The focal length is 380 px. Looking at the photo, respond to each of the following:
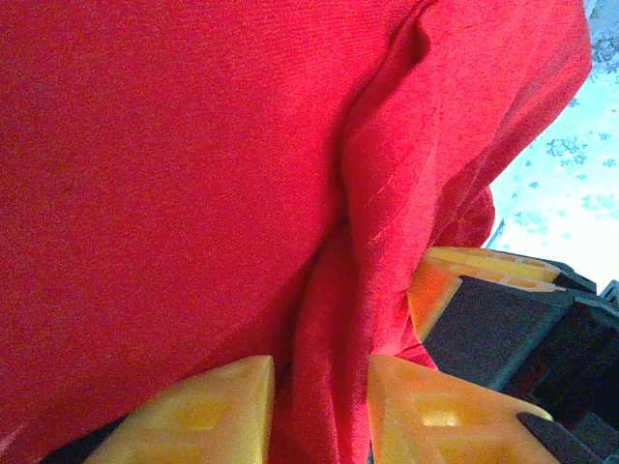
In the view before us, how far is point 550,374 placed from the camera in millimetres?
138

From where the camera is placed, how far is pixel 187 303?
6.7cm

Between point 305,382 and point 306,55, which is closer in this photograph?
point 306,55

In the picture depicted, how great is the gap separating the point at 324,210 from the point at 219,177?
0.04 m

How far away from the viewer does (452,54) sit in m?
0.10

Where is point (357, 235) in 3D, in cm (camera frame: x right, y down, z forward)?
(1.1, 0.1, 9.5)

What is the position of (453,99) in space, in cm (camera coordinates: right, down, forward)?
(4.2, -4.0, 11.4)

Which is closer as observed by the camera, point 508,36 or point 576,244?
point 508,36

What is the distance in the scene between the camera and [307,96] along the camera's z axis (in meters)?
0.07

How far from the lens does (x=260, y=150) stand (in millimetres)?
68

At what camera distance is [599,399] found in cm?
12.7

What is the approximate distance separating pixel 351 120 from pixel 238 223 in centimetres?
3.5

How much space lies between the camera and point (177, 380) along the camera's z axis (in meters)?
0.07

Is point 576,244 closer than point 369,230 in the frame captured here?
No

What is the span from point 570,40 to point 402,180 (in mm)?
116

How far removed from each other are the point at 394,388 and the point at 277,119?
54mm

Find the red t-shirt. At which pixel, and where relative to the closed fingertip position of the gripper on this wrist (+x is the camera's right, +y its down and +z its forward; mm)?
[174,174], offset (-22, -44, -37)

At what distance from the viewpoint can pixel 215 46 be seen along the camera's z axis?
0.171 ft
